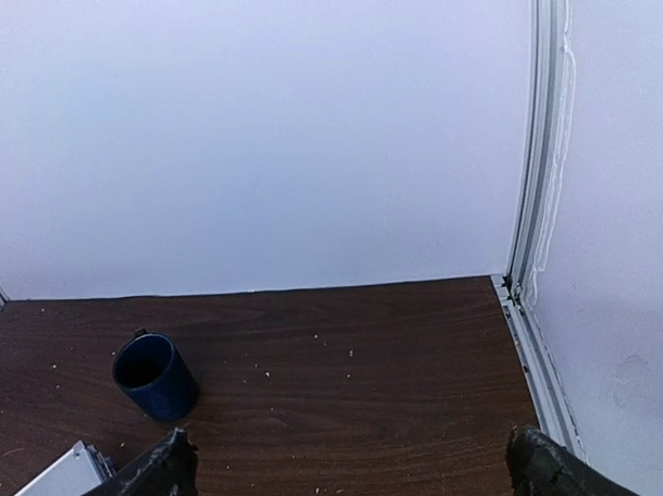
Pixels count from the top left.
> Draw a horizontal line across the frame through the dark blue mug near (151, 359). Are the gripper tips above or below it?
In the frame, the gripper tips are below the dark blue mug near (151, 359).
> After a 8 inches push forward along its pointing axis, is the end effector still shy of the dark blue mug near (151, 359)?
yes
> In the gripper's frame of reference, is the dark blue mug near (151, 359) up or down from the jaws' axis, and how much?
Shift 8.1 inches down.
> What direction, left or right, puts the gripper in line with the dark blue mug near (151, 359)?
Left for the dark blue mug near (151, 359).
